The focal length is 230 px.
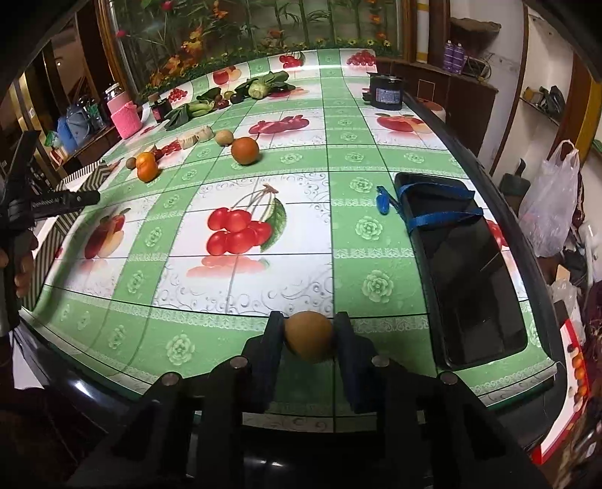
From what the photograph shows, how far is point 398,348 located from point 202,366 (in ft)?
0.381

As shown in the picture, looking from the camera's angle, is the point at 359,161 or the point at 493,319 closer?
the point at 493,319

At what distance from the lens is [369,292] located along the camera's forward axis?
5.46 inches

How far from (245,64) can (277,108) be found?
331 mm

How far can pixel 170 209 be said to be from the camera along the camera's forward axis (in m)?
0.206

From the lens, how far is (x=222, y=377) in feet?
0.225

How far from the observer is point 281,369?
0.116 m

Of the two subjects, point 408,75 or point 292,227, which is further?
point 408,75

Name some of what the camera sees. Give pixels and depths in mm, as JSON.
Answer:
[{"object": "small brown round fruit", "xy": [309, 336], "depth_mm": 105}]

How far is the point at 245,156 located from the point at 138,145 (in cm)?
38.8

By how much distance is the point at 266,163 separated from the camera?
0.233 meters

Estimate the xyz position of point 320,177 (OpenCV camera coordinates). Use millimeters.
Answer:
(12, -76, 207)

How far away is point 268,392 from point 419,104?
45.3 cm

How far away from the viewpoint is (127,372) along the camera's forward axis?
0.114m

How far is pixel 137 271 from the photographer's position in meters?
0.166

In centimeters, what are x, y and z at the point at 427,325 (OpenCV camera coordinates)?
(7.2, 4.0, 12.1)

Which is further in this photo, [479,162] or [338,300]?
[479,162]

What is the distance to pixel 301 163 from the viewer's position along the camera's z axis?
0.741ft
